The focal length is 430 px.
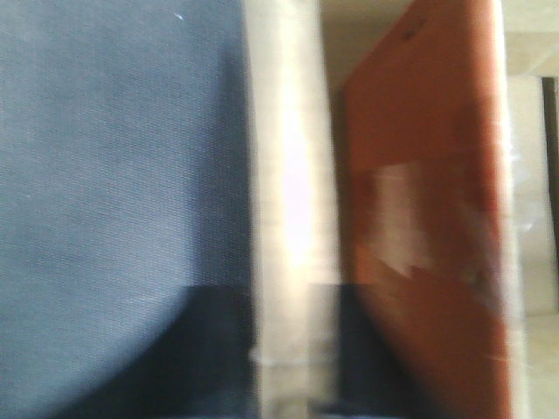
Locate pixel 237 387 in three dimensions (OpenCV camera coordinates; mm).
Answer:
(-6, 36, 80)

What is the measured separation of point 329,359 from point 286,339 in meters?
0.048

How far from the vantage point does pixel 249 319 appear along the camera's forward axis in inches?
4.17

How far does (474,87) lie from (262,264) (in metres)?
0.091

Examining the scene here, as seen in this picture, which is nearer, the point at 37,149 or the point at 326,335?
the point at 326,335

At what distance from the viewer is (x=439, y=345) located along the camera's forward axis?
0.121 m

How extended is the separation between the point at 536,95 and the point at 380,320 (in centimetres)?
21.7

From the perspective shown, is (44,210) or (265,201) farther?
(44,210)

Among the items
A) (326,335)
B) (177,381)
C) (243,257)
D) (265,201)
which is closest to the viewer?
(177,381)

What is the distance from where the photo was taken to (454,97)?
0.334 feet

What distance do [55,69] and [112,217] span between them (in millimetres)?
89

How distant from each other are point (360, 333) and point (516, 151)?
0.683ft

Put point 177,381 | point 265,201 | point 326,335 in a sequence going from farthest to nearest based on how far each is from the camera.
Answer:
point 265,201
point 326,335
point 177,381

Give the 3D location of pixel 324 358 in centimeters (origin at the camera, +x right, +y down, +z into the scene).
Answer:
(1.5, 4.6, 11.8)

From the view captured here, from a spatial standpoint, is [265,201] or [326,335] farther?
[265,201]

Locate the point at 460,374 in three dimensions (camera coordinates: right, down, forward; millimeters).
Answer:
(48, 46, 109)

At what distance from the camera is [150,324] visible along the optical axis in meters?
0.234

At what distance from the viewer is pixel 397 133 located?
14.3 centimetres

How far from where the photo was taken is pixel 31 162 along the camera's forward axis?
9.51 inches

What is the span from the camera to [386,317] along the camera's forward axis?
15.6 centimetres

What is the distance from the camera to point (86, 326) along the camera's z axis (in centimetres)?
23.9

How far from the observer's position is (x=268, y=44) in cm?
15.0

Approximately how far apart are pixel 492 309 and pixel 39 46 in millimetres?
254
